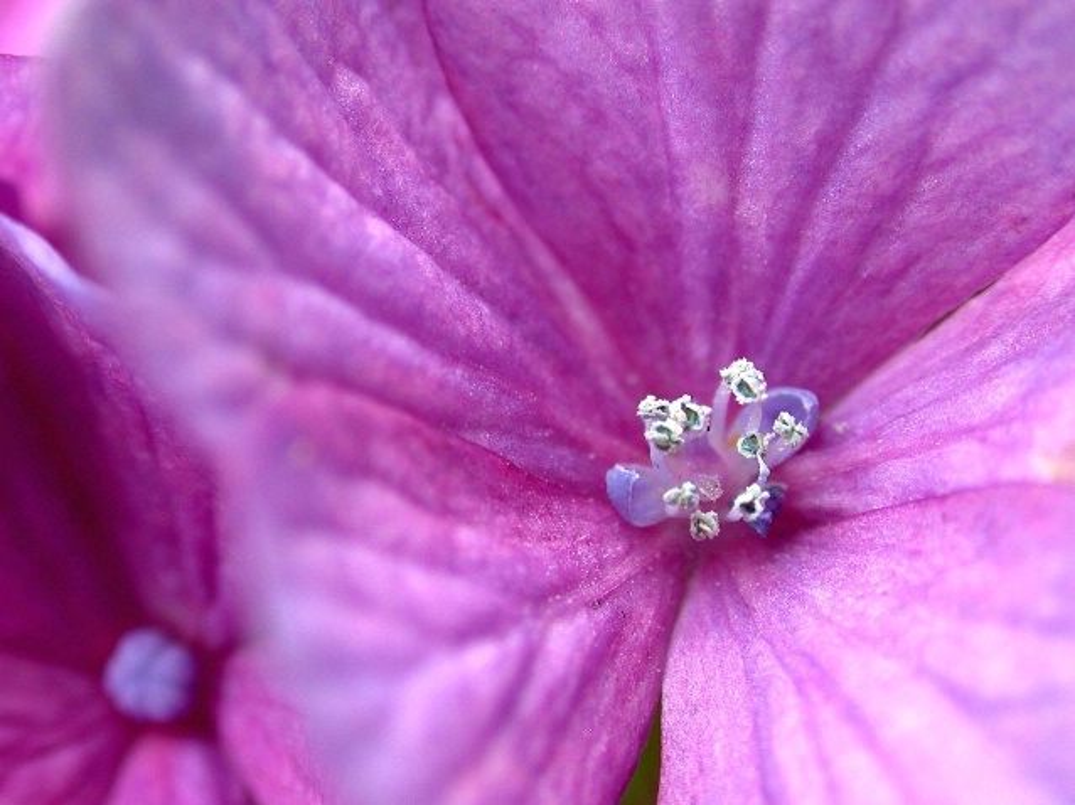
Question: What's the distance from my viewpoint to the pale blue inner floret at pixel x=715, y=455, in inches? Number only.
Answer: 2.3

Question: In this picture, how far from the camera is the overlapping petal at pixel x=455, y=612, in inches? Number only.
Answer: 1.9

